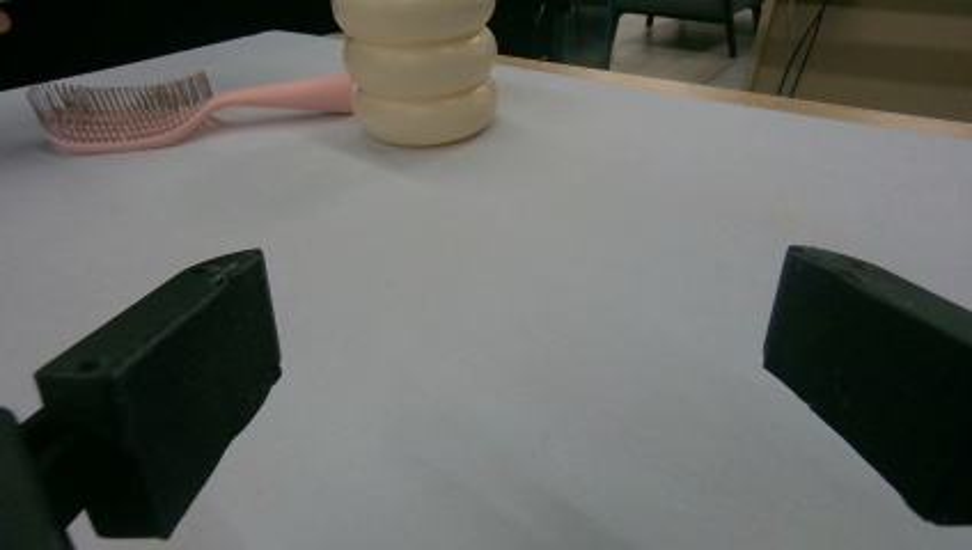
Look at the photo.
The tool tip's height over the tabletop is 62 mm.
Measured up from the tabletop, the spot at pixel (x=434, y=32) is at 72 mm.
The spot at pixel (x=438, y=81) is 44 mm above the tabletop.
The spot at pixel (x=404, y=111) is 26 mm above the tabletop.
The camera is 136 mm above the tabletop.
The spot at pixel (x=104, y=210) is 0 mm above the tabletop.
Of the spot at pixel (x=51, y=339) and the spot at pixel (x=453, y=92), the spot at pixel (x=453, y=92) is higher.
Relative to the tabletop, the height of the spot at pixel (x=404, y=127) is 17 mm.
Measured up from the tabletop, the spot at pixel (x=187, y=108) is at 17 mm.
